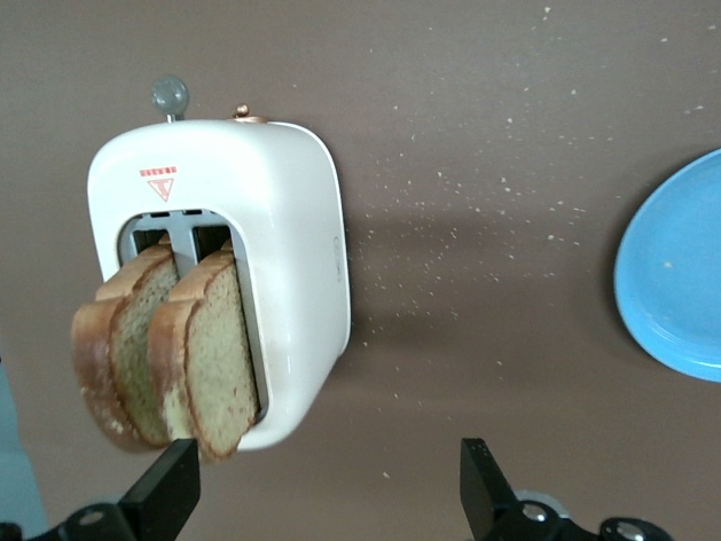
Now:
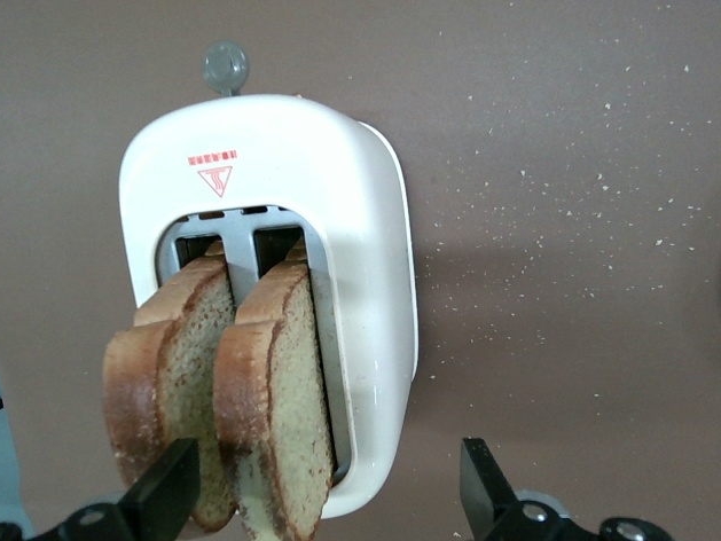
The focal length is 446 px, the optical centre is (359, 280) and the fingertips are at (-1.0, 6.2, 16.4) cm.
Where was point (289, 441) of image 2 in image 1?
[208, 385]
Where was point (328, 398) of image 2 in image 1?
[252, 357]
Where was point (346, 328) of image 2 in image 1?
[262, 304]
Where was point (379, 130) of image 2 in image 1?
[317, 133]
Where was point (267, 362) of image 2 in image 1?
[185, 329]
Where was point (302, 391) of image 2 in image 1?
[224, 350]
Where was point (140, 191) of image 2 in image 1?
[103, 194]
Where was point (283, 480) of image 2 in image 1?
[199, 410]
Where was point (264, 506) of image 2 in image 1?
[183, 426]
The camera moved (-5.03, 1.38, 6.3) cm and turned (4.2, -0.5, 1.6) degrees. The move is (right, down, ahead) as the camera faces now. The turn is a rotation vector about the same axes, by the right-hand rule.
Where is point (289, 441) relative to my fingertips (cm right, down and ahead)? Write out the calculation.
Match in image 1: (208, 385)
Lens distortion: small
Without the rotation = (208, 385) rotated by (-4.2, 0.5, -1.6) degrees = (213, 424)
Disparity in x = 213 − 289 = -76 px
Pixels from centre = 213 − 359 = -146 px
Depth = (focal length × move right − pixels from centre × move ahead) / disparity = (446 × (-5.03) − (-146) × 6.3) / (-76) = (-2243.38 − (-919.8)) / (-76) = -1323.58 / (-76) = 17.4 cm
Right of the camera = (x − centre x) × depth / focal length = (289 − 359) × 17.4 / 446 = -2.7 cm
Down from the camera = (y − centre y) × depth / focal length = (441 − 280) × 17.4 / 446 = 6.3 cm
Offset = (right, down, depth) − fingertips = (-2.7, 6.3, 17.4) − (-1.0, 6.2, 16.4) = (-1.7, 0.1, 1.0) cm
If I closed now, would that point be between the fingertips? maybe
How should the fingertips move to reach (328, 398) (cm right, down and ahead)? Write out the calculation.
Match in image 1: (252, 357)
Lens distortion: small
Without the rotation = (252, 357) rotated by (-4.2, 0.5, -1.6) degrees = (257, 394)
Disparity in x = 257 − 328 = -71 px
Pixels from centre = 257 − 359 = -102 px
Depth = (focal length × move right − pixels from centre × move ahead) / disparity = (446 × (-5.03) − (-102) × 6.3) / (-71) = (-2243.38 − (-642.6)) / (-71) = -1600.78 / (-71) = 22.5 cm
Right of the camera = (x − centre x) × depth / focal length = (328 − 359) × 22.5 / 446 = -1.6 cm
Down from the camera = (y − centre y) × depth / focal length = (398 − 280) × 22.5 / 446 = 6.0 cm
Offset = (right, down, depth) − fingertips = (-1.6, 6.0, 22.5) − (-1.0, 6.2, 16.4) = (-0.6, -0.2, 6.1) cm
If I closed now, would that point be between the fingertips? no
